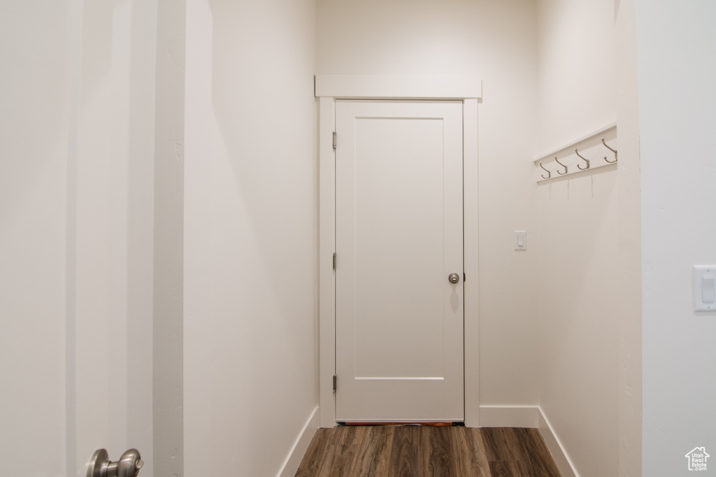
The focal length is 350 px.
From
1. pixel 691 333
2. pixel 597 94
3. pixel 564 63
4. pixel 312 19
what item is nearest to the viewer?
pixel 691 333

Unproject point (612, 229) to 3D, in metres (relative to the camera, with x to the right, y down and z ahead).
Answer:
(0.99, -0.03, 1.35)

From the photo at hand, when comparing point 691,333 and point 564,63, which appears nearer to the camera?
point 691,333

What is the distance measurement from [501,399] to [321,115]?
2.12m

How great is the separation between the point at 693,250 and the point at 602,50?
0.98 meters

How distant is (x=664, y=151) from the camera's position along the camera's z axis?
0.90 metres

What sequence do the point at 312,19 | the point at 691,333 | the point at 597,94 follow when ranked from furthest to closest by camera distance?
the point at 312,19, the point at 597,94, the point at 691,333

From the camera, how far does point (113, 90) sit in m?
0.71

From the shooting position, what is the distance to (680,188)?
0.90 metres

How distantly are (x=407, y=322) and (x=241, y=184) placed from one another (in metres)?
1.42

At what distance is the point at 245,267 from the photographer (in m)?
1.27

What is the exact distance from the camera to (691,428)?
2.97 ft

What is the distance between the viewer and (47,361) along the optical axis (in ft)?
1.84

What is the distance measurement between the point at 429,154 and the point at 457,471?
5.82 feet

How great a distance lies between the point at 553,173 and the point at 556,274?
1.83ft

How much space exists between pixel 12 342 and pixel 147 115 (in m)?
0.54

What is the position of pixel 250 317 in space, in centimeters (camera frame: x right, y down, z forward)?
(-40, 30, 131)

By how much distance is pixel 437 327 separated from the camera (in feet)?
7.23

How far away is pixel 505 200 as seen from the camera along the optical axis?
7.16 feet

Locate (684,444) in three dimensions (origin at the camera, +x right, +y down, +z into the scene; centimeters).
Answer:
(85, 54, 91)

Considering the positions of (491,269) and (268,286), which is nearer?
(268,286)

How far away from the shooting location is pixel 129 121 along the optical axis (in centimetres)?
76

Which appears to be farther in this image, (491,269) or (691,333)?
(491,269)
